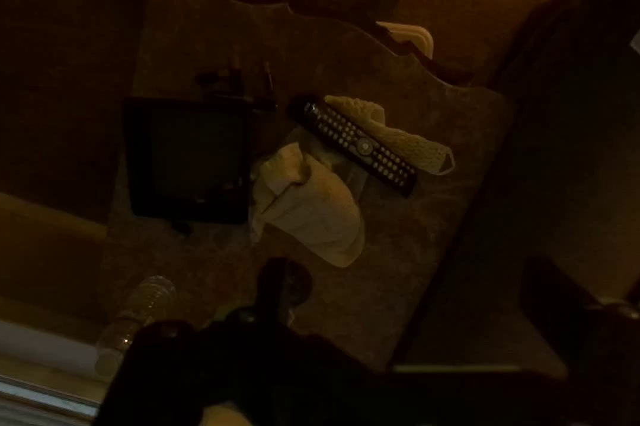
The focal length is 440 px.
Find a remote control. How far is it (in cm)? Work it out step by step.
Position in the image: (319, 117)
Edge pixels: (294, 99), (413, 186)
Size in the image = sqrt((413 - 294)^2 + (186 - 99)^2) = 147 px
True size ≈ 20.9 cm
Distance = focal length * true size / size in the image = 440 * 20.9 / 147 = 62.6 cm
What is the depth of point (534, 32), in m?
1.045
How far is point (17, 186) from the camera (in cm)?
133.1
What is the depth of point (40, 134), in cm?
126.8
